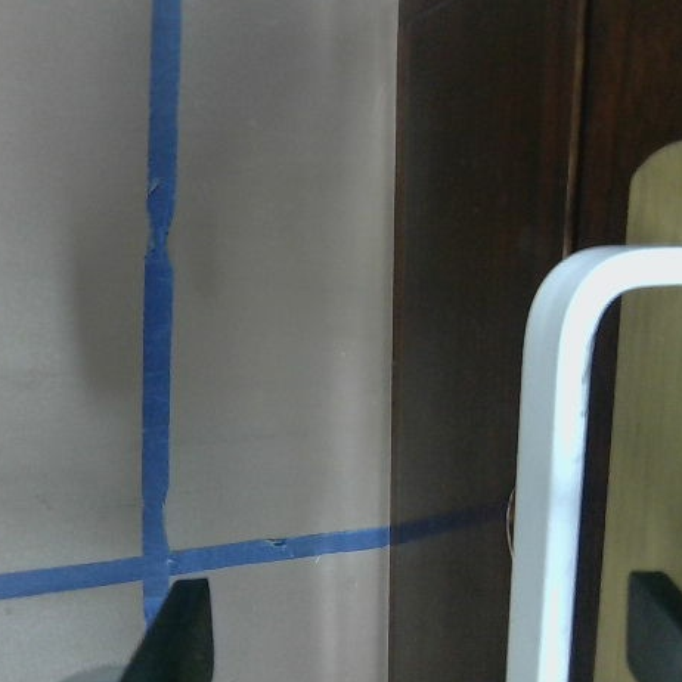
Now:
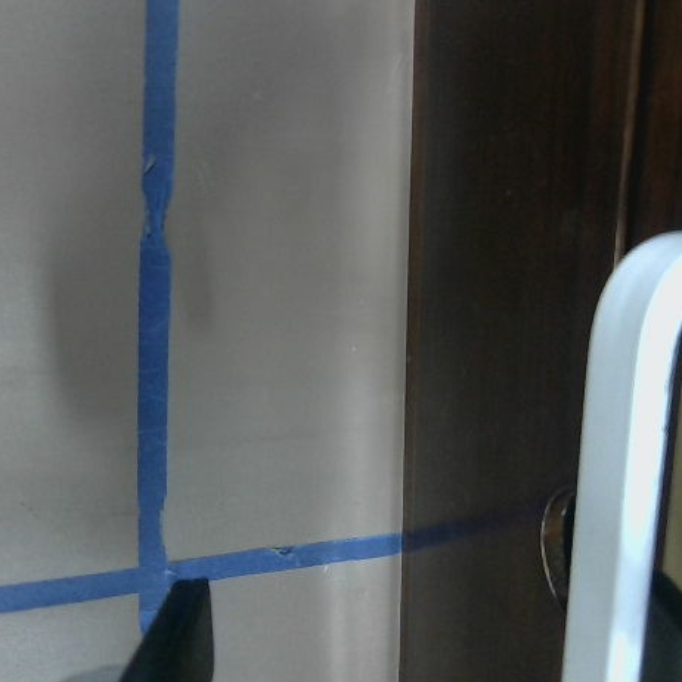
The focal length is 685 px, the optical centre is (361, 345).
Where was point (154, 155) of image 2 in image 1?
[158, 178]
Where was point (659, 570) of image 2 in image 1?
[592, 540]
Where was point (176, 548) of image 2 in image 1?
[177, 538]
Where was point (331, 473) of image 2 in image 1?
[322, 470]
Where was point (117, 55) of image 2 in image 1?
[124, 88]
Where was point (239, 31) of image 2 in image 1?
[235, 65]
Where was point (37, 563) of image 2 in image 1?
[50, 551]
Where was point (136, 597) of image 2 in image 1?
[140, 584]
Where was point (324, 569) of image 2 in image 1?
[315, 559]
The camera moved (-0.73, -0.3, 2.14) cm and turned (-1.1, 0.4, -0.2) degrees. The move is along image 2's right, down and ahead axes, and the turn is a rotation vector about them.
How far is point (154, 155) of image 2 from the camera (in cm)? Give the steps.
In image 1: (158, 178)
Lens distortion: small
Without the rotation = (158, 178) rotated by (1.1, -0.4, 0.2) degrees = (152, 163)
Shift in y = 163 - 155 = 8 px, too small to triangulate
Depth by eye: about 22.9 cm
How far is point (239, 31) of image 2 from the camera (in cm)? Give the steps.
In image 1: (235, 65)
Lens distortion: small
Without the rotation = (235, 65) rotated by (1.1, -0.4, 0.2) degrees = (230, 49)
Shift in y = 49 - 31 = 18 px
Pixels from centre = 49 - 345 = -296 px
Depth = (focal length * move down - pixels from centre * move ahead) / shift = (685 * (-0.3) - (-296) * 2.14) / 18 = (-205.5 - (-633.44)) / 18 = 427.94 / 18 = 23.8 cm
